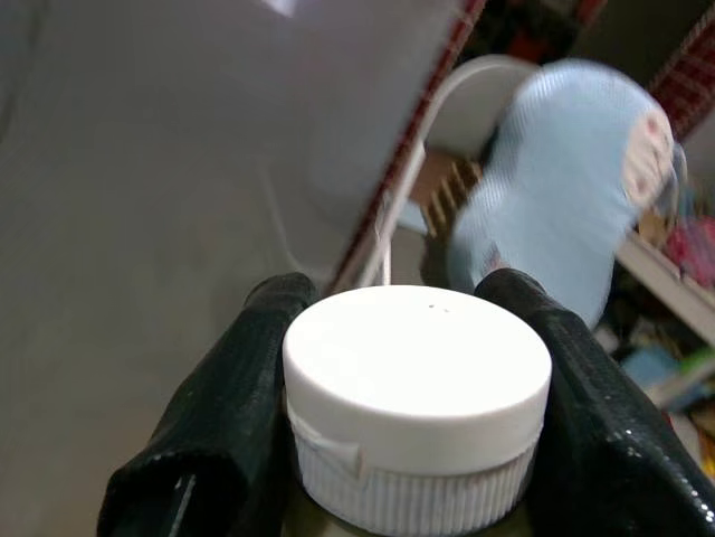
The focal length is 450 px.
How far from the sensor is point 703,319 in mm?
1211

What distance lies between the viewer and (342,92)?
29.9 cm

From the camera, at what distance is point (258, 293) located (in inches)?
3.46

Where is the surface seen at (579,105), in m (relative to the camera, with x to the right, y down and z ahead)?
(0.324, -0.229, 0.652)

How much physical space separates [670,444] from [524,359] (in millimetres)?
20

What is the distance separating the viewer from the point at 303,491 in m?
0.06

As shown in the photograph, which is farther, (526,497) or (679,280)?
(679,280)

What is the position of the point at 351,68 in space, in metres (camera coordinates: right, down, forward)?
(-0.004, -0.125, 0.290)

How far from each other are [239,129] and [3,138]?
0.13m

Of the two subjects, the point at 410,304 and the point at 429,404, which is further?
the point at 410,304

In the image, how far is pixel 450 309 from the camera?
7.3cm

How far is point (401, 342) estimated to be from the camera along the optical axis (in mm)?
64

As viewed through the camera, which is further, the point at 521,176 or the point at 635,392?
the point at 521,176

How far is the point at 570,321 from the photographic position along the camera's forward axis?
2.89 inches

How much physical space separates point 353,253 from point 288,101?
17.1cm

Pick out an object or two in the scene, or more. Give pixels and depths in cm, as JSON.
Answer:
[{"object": "white ribbed cap", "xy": [417, 387], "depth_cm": 5.6}]

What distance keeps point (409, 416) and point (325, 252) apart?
361 mm

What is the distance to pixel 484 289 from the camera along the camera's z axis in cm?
10.0
